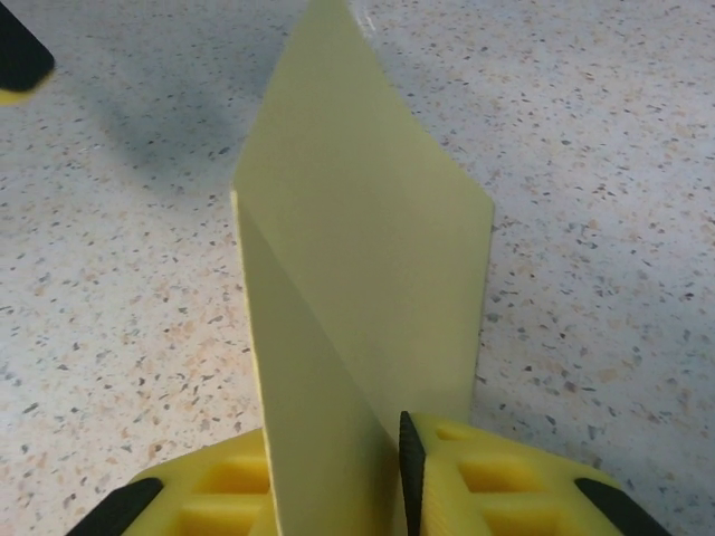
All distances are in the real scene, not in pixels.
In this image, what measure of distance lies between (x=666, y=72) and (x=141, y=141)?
0.817ft

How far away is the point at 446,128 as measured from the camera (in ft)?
0.630

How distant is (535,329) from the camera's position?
133mm

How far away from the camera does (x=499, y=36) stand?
23.1 centimetres

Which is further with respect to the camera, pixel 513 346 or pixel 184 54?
pixel 184 54

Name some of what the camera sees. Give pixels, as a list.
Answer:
- paper (358, 246)

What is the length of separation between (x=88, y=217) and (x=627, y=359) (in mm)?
208

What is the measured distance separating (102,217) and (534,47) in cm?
22.1

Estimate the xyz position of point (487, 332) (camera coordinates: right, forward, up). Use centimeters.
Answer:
(3.9, 13.4, -1.8)

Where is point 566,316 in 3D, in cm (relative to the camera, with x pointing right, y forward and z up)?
(6.4, 13.4, -1.4)

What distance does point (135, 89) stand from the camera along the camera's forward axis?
0.794ft

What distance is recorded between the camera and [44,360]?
0.146 metres

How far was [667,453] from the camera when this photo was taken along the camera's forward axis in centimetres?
10.9

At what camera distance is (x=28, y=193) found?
0.199m

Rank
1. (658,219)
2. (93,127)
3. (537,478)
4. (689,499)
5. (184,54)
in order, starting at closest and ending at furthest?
(537,478) < (689,499) < (658,219) < (93,127) < (184,54)

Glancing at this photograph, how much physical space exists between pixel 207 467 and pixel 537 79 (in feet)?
0.698

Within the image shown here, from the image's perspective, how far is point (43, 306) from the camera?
0.160 m

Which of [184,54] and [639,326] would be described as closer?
[639,326]
